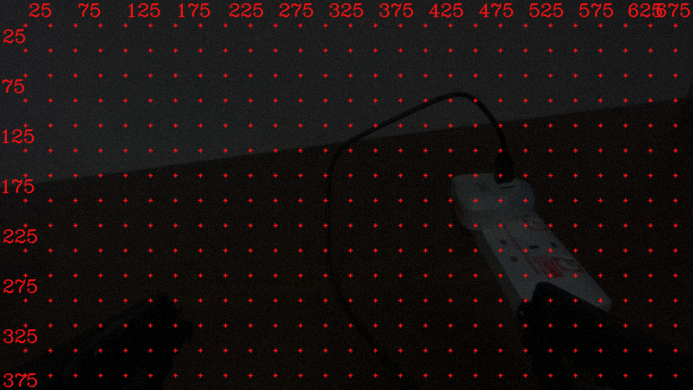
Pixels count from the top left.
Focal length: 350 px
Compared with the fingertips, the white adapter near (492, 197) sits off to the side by 13.5 centimeters to the right.
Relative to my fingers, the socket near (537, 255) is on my right.
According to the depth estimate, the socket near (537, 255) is 29.0 centimeters from the camera.
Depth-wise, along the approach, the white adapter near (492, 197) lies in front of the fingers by 21.9 centimeters.
